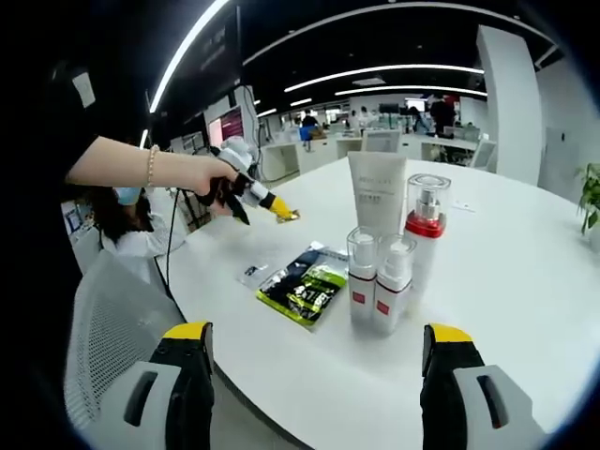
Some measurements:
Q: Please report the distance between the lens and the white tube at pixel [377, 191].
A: approximately 18.0 cm
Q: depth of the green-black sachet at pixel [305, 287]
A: approximately 28.8 cm
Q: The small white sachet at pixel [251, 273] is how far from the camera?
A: approximately 34.6 cm
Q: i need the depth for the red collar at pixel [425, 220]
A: approximately 15.7 cm
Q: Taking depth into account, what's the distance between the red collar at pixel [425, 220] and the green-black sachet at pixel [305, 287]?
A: approximately 19.6 cm
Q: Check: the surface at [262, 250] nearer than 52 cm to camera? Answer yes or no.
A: yes
